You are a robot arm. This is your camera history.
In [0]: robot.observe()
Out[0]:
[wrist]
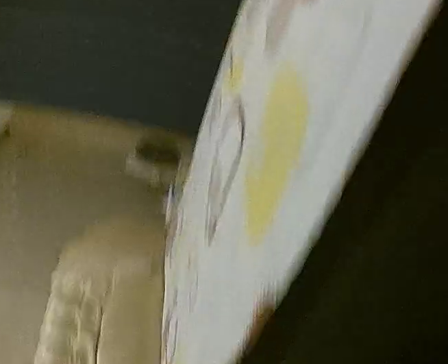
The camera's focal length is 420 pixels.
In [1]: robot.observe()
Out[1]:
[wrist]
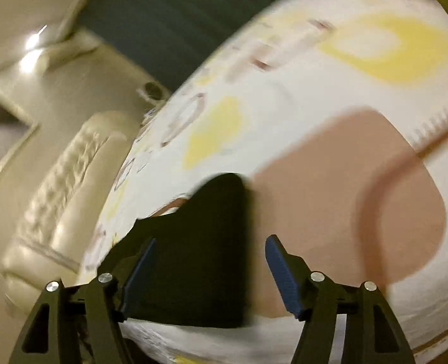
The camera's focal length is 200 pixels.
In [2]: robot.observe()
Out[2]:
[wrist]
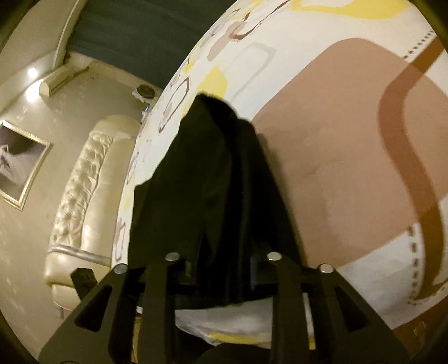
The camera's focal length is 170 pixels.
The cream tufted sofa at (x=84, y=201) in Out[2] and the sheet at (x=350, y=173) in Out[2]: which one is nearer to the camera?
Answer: sheet
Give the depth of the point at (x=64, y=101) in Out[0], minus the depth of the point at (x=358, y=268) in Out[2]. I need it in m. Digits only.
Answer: 3.24
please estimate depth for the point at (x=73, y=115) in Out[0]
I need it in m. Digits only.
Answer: 3.39
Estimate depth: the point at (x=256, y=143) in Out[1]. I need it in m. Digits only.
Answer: 0.30
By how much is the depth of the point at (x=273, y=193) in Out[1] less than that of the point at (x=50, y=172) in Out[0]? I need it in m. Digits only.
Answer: 2.92
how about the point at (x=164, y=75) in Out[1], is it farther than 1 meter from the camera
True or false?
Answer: True.
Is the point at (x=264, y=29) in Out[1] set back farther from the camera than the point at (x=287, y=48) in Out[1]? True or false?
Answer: True.
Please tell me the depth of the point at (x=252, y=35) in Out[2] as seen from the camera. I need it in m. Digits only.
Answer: 0.28
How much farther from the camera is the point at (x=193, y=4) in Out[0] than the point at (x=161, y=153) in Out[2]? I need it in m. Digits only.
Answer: 2.35
